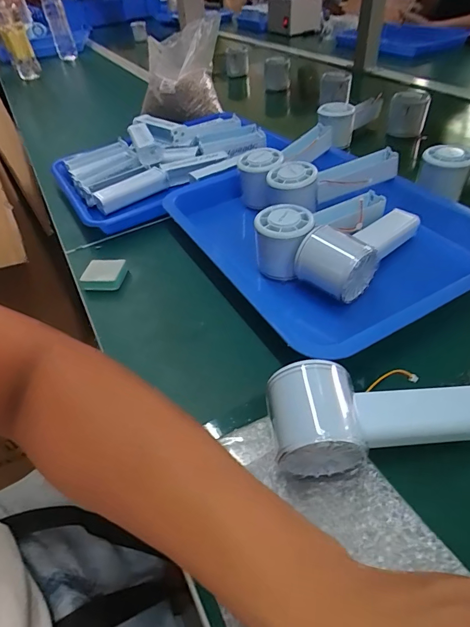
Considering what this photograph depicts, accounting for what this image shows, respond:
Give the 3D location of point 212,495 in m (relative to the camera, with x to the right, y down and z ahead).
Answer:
(-0.011, 0.090, 0.193)

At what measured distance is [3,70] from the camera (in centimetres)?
141.4

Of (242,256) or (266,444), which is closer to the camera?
(266,444)

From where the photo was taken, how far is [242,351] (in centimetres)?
34.9

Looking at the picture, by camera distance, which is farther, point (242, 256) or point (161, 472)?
point (242, 256)

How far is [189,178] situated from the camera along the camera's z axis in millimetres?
548

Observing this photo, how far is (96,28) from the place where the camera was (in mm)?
2096

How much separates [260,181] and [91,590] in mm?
448

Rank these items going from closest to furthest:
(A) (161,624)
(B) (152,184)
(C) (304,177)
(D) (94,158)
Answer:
(A) (161,624)
(C) (304,177)
(B) (152,184)
(D) (94,158)

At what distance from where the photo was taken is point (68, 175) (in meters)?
0.61

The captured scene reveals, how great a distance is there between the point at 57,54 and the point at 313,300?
5.177 feet

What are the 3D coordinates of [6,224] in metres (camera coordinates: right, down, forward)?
(-0.306, -0.120, 0.521)

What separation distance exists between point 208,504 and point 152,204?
1.337 feet

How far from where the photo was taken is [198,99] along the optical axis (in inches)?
28.99

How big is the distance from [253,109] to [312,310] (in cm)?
89.2

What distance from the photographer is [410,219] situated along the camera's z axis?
418 millimetres

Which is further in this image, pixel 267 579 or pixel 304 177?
pixel 304 177

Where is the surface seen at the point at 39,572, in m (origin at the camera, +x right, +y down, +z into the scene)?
(-0.157, 0.208, 0.313)

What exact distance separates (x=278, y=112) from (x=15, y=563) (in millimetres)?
1015

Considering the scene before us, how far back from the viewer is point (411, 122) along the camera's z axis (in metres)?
0.64

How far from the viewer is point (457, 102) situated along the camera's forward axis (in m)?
0.86

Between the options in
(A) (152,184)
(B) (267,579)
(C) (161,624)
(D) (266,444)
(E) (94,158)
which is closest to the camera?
(B) (267,579)

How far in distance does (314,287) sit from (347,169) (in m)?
0.18
